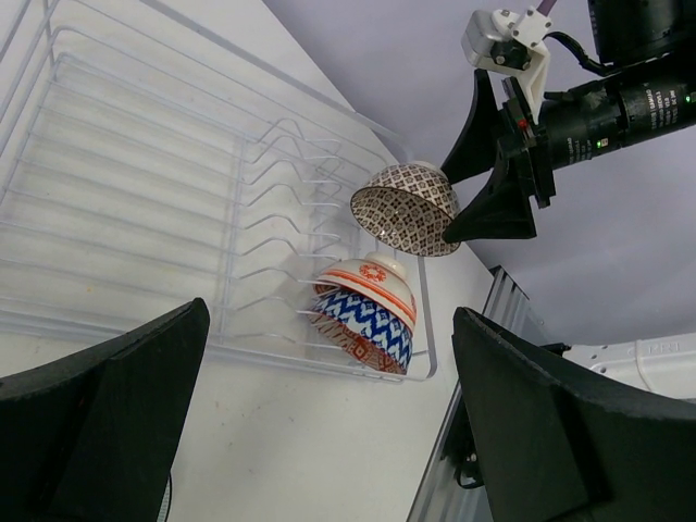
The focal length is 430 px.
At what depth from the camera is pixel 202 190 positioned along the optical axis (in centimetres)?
46.8

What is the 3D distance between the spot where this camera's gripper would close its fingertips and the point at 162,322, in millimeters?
54

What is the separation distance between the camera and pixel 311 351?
477mm

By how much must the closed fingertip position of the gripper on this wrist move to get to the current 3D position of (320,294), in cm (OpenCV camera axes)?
(-2.2, 1.5, 30.2)

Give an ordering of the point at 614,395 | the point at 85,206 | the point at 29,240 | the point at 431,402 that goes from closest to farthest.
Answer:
the point at 614,395
the point at 29,240
the point at 85,206
the point at 431,402

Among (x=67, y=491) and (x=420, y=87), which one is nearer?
(x=67, y=491)

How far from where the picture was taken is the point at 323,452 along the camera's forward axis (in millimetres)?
438

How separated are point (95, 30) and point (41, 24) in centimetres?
8.6

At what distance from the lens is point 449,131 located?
699 mm

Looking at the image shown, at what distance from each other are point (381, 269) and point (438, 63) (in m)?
0.405

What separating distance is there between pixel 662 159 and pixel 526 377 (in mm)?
664

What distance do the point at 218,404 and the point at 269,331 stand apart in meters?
0.092

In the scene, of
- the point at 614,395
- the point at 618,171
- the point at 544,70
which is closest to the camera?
the point at 614,395

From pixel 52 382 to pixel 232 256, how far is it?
39.1 centimetres

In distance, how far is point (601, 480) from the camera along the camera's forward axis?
0.062 m

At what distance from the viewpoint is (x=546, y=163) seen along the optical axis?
326mm

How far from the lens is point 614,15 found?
0.290 meters

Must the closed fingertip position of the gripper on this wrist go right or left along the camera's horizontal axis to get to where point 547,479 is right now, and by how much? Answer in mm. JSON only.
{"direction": "right", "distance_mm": 43}

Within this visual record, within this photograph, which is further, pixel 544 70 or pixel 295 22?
pixel 295 22

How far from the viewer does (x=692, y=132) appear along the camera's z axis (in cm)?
55.2

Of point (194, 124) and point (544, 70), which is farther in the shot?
point (194, 124)

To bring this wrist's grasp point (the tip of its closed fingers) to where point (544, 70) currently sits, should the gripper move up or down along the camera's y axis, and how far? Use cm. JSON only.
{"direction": "up", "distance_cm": 15.1}

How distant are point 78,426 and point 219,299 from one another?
14.29 inches

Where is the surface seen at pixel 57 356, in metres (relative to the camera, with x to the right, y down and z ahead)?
(-0.227, 0.073, 0.331)

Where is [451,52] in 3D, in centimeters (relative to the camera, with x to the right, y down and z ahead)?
(15.7, -31.3, 62.7)

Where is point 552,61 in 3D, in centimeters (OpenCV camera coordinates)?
(28.3, -27.7, 57.7)

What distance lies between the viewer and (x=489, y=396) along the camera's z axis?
10.9 centimetres
